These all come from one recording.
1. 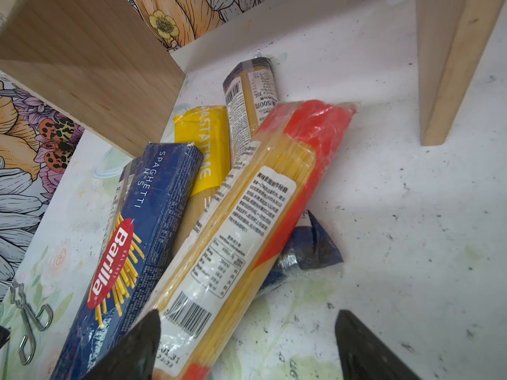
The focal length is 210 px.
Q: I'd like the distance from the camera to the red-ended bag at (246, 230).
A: 5.9 inches.
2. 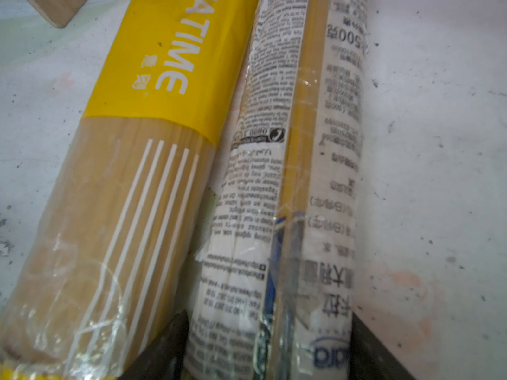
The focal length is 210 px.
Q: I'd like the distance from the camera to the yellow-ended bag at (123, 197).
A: 3.7 inches.
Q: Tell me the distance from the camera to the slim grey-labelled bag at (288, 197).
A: 3.2 inches.
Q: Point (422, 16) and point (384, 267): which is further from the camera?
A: Point (422, 16).
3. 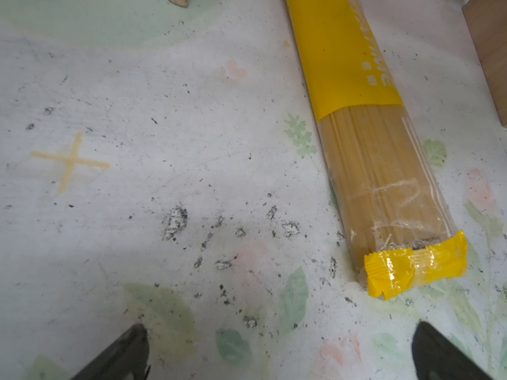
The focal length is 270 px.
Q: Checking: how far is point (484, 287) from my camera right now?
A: 8.1 inches.
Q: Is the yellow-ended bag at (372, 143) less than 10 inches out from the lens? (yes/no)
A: Yes.
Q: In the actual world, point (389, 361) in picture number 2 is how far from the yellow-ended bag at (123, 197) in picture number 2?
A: 4.4 inches.
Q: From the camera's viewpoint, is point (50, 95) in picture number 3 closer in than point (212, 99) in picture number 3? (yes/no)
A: Yes.
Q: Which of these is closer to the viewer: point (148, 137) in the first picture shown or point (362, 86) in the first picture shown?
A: Point (362, 86) in the first picture shown.
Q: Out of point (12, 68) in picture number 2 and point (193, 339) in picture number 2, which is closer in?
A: Point (193, 339) in picture number 2.
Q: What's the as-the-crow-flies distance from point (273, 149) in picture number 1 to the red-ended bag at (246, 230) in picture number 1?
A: 2.5 inches.
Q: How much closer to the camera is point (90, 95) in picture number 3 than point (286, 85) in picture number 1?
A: 5.1 inches.
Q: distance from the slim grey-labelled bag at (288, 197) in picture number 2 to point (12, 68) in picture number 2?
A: 9.8 inches.
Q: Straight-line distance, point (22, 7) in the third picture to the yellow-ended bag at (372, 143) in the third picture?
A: 9.0 inches.
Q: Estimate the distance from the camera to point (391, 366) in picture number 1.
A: 2.4 inches.
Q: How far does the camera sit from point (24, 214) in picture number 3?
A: 5.4 inches.
